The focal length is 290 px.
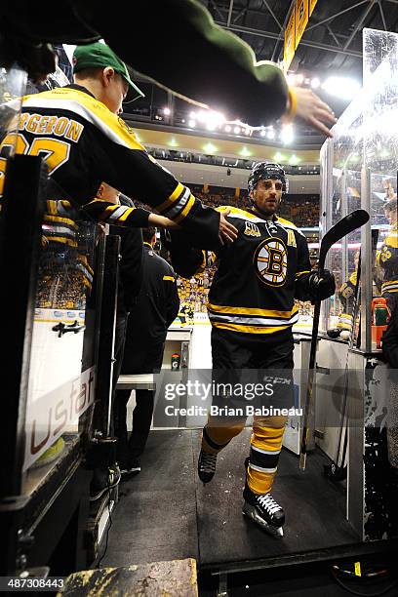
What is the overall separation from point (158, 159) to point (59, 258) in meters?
8.07

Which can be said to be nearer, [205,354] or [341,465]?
[341,465]

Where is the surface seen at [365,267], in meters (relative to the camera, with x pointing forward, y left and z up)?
(1.50, -0.86, 0.16)

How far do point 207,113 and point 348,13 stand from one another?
10.5 ft

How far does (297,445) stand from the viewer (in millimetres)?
2082

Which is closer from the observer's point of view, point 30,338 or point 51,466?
point 30,338

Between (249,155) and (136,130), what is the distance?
3.08 meters

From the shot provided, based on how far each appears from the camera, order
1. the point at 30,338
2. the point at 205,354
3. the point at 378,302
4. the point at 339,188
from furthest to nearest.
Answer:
the point at 205,354 > the point at 339,188 > the point at 378,302 > the point at 30,338

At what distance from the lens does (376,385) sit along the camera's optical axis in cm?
143

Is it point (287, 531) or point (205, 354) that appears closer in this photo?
point (287, 531)

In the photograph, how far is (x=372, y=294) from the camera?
1500 mm

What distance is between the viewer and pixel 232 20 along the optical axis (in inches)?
210

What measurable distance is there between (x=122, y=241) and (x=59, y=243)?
623mm

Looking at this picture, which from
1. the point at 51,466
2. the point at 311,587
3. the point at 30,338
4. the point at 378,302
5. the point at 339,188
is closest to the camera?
the point at 30,338

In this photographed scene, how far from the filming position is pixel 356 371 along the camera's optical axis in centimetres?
150

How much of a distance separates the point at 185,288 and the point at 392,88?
576 cm

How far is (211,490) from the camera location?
1643mm

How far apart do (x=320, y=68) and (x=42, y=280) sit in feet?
26.1

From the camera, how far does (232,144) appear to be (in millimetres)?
7598

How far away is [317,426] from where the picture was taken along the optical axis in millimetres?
2186

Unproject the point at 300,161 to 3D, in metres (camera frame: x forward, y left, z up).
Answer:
(8.21, -2.87, 3.85)

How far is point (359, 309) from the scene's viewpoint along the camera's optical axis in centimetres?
153

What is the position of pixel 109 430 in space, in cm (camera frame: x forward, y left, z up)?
(111, 34, -50)
